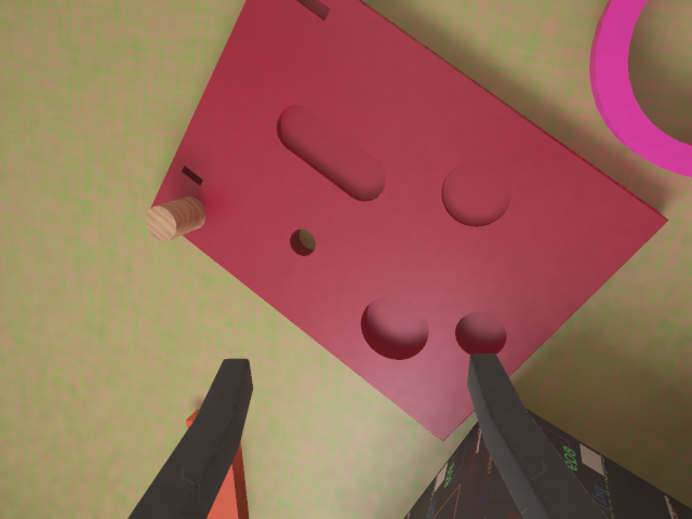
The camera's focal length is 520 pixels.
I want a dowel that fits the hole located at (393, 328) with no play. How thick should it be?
roughly 4 centimeters
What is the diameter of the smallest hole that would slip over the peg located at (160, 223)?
roughly 2 centimeters
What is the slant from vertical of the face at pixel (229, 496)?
roughly 89°
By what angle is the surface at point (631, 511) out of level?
roughly 90°
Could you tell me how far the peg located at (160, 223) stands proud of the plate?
roughly 3 centimeters
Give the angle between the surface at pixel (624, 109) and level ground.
roughly 0°
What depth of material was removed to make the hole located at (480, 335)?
roughly 1 centimeter
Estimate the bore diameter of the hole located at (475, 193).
roughly 3 centimeters
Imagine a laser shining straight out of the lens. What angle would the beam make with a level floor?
roughly 64°
